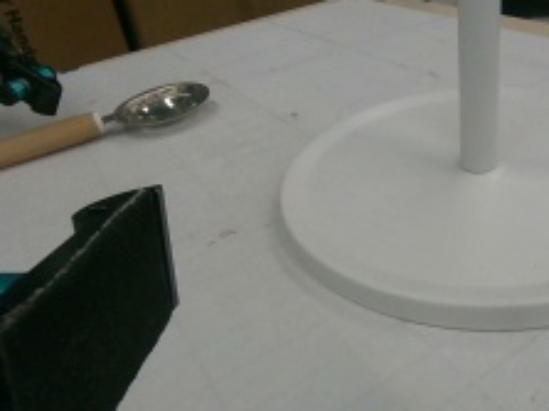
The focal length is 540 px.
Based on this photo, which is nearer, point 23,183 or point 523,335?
point 523,335

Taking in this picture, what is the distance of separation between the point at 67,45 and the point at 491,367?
1.437 m

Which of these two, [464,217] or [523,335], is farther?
[464,217]

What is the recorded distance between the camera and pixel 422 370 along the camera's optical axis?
0.177m

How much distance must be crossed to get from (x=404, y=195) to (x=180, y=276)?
0.110m

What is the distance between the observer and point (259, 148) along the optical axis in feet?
1.160

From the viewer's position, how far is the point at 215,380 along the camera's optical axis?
0.197 meters

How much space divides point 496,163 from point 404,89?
15.5 cm

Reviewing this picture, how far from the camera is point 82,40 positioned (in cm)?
141.4

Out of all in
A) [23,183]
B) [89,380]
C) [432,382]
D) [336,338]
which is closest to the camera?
[89,380]

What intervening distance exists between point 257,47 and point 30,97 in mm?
237

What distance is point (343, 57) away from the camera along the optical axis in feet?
1.599

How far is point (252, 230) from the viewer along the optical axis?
0.274 metres

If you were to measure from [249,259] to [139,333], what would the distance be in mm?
172

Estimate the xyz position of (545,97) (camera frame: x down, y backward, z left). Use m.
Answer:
(-0.068, -0.312, -0.170)

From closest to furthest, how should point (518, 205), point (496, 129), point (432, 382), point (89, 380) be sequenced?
point (89, 380), point (432, 382), point (518, 205), point (496, 129)

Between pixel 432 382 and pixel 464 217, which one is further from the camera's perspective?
pixel 464 217

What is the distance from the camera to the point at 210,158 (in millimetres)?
356

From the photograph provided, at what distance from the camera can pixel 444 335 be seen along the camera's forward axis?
0.614ft

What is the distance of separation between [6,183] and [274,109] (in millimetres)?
186

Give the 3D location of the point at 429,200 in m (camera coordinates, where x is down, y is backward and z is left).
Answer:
(-0.002, -0.245, -0.073)

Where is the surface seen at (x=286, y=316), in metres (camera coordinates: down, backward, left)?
(0.044, -0.216, -0.006)

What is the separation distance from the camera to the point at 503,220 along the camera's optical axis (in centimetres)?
21.9
